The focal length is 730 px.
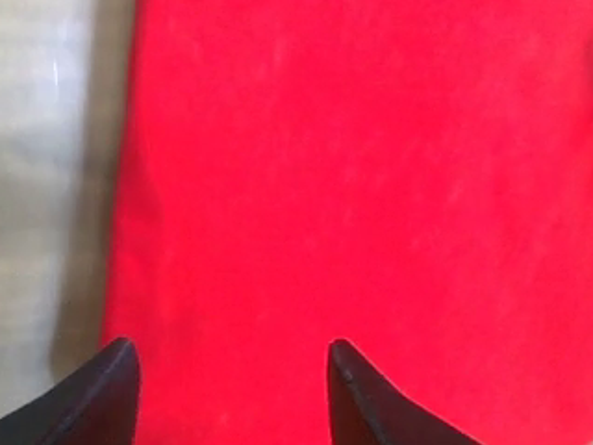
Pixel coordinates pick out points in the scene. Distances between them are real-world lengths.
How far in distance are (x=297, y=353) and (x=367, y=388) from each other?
13.0 centimetres

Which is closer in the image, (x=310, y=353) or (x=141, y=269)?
(x=141, y=269)

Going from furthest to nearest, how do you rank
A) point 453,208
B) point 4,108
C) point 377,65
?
point 453,208
point 377,65
point 4,108

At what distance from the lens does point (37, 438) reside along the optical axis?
90mm

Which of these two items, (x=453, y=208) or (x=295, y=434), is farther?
(x=453, y=208)

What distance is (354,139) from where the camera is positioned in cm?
25.4

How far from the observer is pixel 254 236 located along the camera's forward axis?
0.763ft

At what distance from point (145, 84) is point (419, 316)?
5.17 inches

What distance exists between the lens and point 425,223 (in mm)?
270

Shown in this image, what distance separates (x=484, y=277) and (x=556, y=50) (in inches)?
3.80

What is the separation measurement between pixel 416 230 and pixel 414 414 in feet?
0.560

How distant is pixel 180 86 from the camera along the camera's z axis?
21.3cm

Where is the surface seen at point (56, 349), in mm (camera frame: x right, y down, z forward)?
(-70, 37, 207)

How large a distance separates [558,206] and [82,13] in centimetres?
20.5

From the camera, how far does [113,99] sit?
0.688 feet

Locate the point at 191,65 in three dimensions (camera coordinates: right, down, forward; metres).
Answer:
(-0.031, -0.046, 0.215)

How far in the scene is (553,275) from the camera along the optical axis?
0.307 meters

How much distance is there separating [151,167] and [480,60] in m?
0.143

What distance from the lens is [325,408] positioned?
24.6 centimetres

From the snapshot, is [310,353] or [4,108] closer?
[4,108]

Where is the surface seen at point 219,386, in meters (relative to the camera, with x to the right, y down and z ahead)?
(-0.024, 0.052, 0.226)

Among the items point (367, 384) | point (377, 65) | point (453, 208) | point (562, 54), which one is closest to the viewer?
point (367, 384)

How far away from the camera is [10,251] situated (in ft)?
0.647
